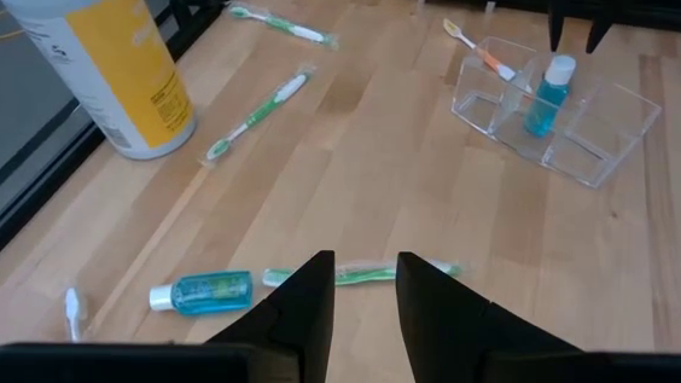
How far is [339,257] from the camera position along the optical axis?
38.3 cm

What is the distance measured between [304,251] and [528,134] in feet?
0.978

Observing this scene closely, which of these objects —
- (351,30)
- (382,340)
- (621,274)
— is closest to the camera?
(382,340)

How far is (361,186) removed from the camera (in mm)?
433

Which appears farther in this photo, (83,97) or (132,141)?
(132,141)

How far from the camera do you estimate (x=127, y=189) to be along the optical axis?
440mm

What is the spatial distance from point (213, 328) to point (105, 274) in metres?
0.131

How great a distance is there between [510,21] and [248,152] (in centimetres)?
44.7

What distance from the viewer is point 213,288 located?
0.347 m

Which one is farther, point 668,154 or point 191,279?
point 668,154

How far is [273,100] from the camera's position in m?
0.509

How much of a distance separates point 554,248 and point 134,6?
0.460m

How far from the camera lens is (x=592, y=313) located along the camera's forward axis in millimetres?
346

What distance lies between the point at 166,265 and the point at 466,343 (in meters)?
0.378

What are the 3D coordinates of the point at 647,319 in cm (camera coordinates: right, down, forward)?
(26.5, 11.1, 34.1)

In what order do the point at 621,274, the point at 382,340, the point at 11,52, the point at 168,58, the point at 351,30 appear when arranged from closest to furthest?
the point at 382,340, the point at 621,274, the point at 168,58, the point at 351,30, the point at 11,52

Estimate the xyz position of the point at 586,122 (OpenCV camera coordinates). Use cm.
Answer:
(29.4, -8.2, 47.7)

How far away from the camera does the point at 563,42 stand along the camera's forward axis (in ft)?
1.862

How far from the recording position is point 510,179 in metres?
0.432

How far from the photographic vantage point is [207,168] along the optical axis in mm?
454

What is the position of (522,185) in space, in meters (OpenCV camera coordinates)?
(0.196, -0.006, 0.427)

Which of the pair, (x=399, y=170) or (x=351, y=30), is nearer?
(x=399, y=170)

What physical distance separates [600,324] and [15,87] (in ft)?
8.757
